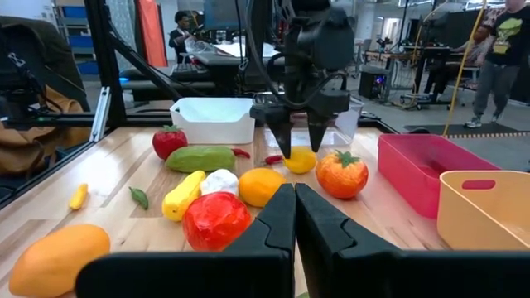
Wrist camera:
I need the width of the orange tomato seen at 341,170. [centimetres]

I'd say 7.4 centimetres.

which is deeper the orange tomato seen at 341,170 or the red pepper seen at 245,156

It's the red pepper.

Say how far the orange tomato seen at 341,170 is from the red pepper seen at 245,156. [centimetres]

My estimate is 22.7 centimetres.

